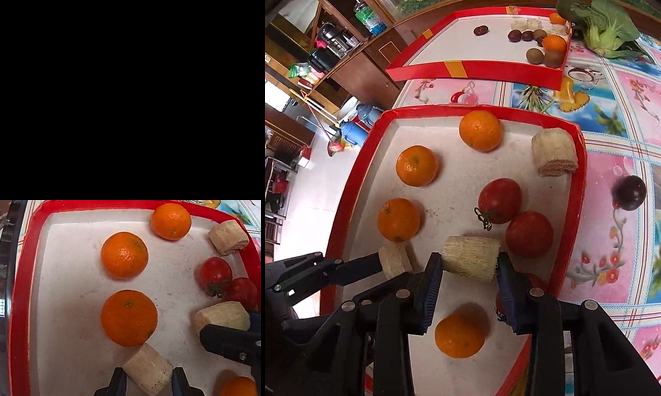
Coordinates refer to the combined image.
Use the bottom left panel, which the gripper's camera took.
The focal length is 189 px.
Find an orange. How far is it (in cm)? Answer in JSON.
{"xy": [129, 318], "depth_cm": 10.9}
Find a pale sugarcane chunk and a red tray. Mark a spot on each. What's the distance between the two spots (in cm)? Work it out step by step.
Pale sugarcane chunk: pixel (147, 374), depth ≈ 10.9 cm
Red tray: pixel (18, 319), depth ≈ 10.0 cm
Difference across the image ≈ 8.9 cm
Depth difference = 10.9 - 10.0 = 0.9 cm
Total distance = sqrt(difference across the image^2 + depth difference^2) = sqrt(8.9^2 + 0.9^2) = 8.9 cm
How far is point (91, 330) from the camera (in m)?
0.132
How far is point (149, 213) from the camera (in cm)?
15.8
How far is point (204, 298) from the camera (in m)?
0.159
